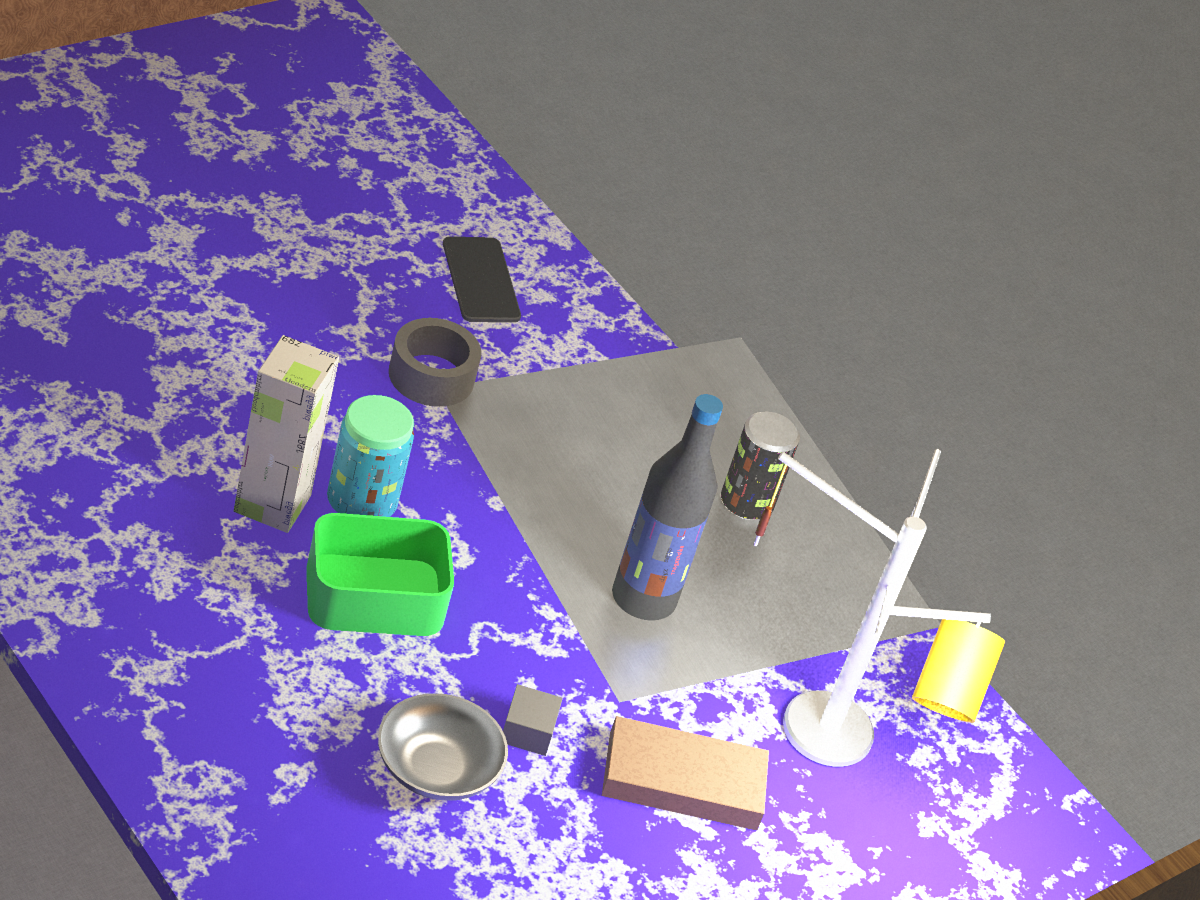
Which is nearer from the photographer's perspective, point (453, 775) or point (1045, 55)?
point (453, 775)

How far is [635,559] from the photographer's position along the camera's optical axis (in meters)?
2.935

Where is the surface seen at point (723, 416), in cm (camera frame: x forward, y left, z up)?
(325.9, -15.1, 4.1)

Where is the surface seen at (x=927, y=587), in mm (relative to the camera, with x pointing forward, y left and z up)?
(4362, -537, -226)

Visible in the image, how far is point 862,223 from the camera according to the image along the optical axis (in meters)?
5.039

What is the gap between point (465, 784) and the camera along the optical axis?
275.2cm

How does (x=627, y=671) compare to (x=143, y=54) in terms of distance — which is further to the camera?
(x=143, y=54)

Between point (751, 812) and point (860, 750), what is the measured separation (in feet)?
0.582

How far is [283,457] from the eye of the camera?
9.471ft

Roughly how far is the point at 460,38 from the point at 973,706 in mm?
2737

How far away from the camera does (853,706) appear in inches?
115.67

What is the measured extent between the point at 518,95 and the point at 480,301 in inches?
73.15

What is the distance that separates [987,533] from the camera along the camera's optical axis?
4.488 metres

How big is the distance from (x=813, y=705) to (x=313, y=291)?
0.826 meters

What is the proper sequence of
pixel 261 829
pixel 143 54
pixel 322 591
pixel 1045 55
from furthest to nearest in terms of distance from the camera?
pixel 1045 55
pixel 143 54
pixel 322 591
pixel 261 829

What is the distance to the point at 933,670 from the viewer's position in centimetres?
276.2

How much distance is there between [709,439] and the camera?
2.828m

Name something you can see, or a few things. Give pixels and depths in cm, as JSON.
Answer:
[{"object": "box", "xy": [285, 433], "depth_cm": 286.3}, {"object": "jar", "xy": [371, 457], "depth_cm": 291.8}]
